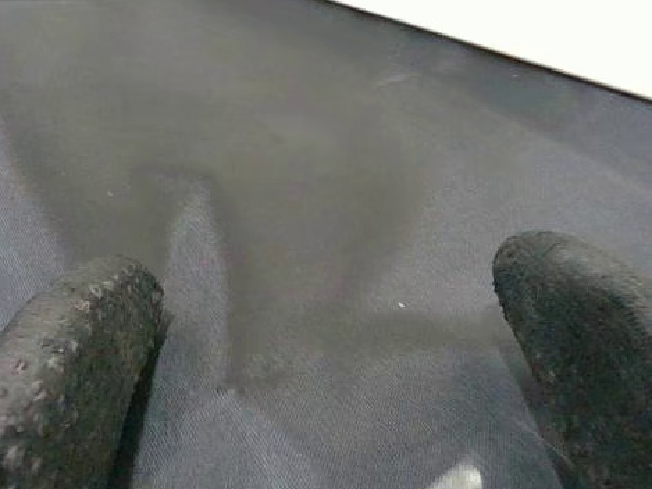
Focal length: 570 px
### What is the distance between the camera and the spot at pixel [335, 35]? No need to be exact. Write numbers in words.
Twenty centimetres.

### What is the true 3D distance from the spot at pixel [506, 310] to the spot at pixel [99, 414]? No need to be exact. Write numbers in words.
Seven centimetres.

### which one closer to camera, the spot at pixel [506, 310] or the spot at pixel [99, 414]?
The spot at pixel [99, 414].

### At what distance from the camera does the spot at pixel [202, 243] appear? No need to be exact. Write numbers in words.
Thirteen centimetres.

